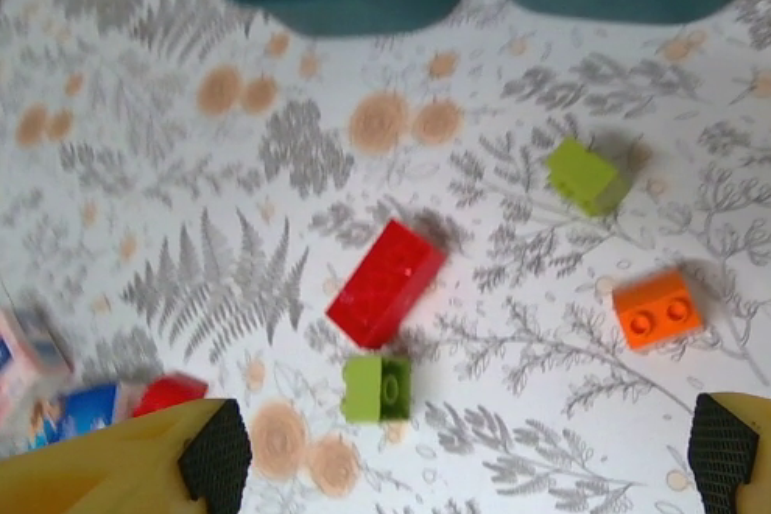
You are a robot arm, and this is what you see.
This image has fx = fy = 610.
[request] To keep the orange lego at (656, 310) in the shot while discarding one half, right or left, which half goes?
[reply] Left
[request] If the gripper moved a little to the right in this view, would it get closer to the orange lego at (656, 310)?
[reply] Yes
